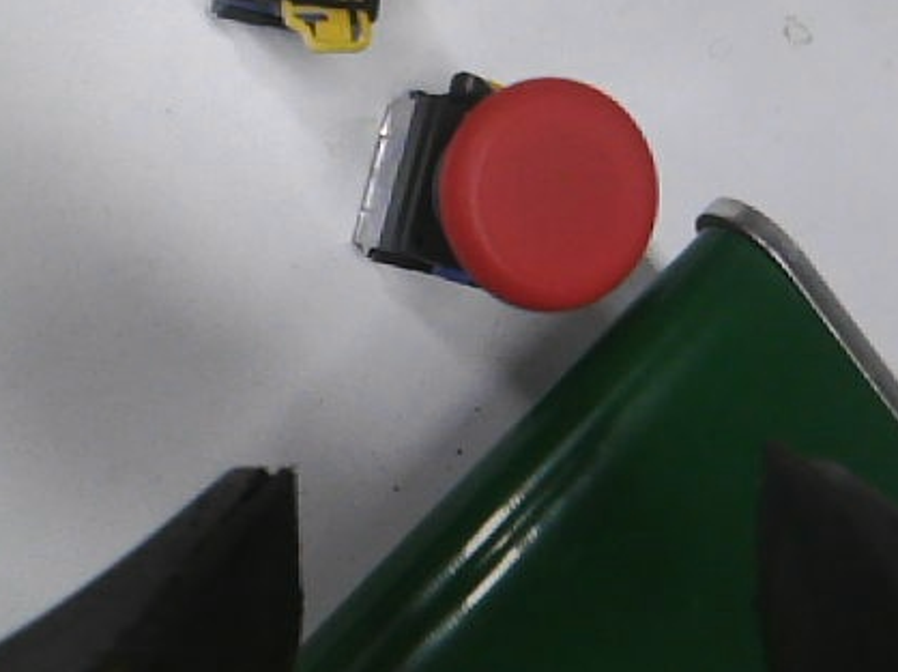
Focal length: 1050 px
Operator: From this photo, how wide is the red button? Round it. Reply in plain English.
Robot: The red button is approximately 0.04 meters in width.
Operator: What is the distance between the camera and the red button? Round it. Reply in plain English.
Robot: In camera coordinates, the red button has a depth of 0.17 meters.
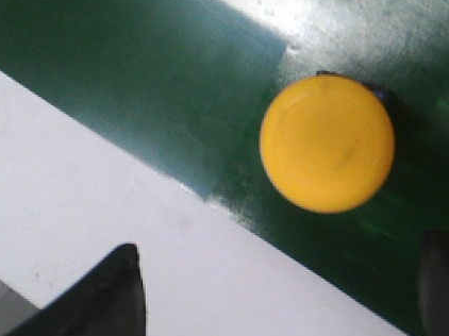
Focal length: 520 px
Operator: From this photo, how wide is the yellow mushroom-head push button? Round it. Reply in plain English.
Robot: The yellow mushroom-head push button is approximately 0.04 meters in width.
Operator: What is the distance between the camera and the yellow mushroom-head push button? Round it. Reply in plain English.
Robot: In camera coordinates, the yellow mushroom-head push button has a depth of 0.14 meters.
